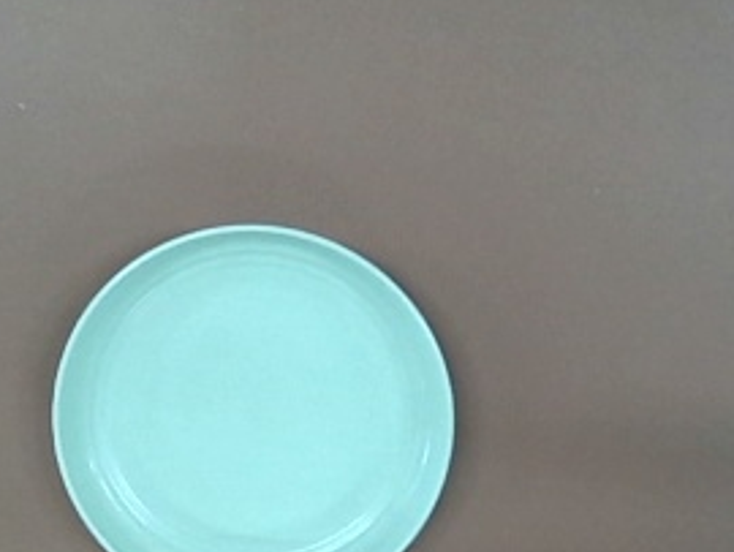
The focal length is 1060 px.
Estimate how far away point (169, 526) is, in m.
0.555
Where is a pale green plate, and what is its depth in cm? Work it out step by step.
Position in the image: (254, 422)
Opposite edges: (53, 421), (455, 421)
Apparent span = 455 - 53 = 402 px
Actual span: about 20.0 cm
Depth = focal length * actual span / apparent span = 1060 * 20.0 / 402 = 52.7 cm
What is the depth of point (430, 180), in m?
0.516
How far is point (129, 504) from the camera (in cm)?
55.0
